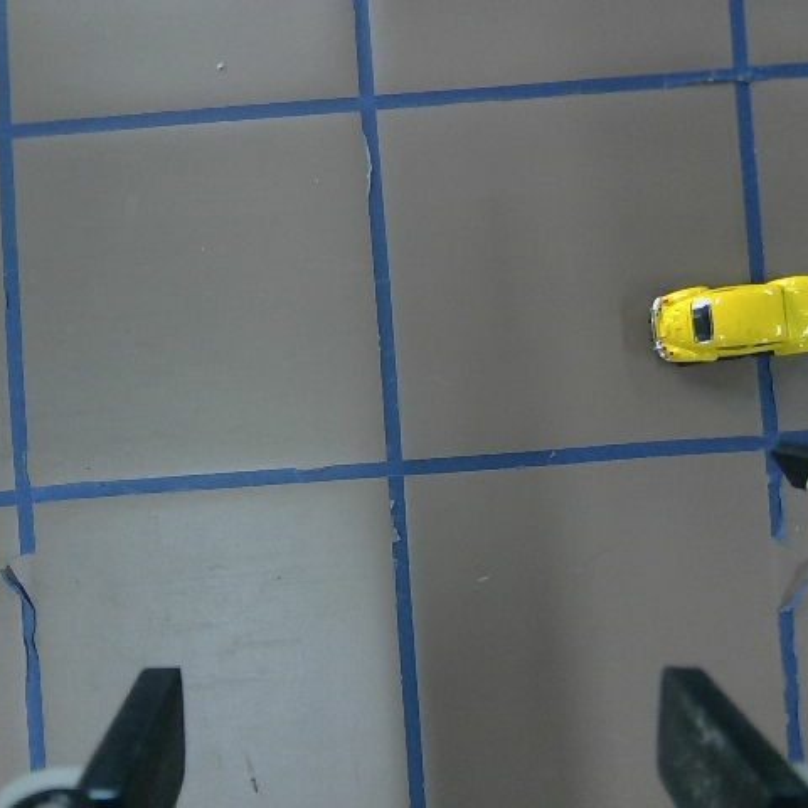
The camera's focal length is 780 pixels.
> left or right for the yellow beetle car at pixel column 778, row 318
right
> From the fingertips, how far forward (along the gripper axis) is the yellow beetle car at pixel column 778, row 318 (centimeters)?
31.5 centimeters
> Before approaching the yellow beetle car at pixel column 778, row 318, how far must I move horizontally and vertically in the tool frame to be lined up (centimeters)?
right 24.2 centimeters, up 7.7 centimeters
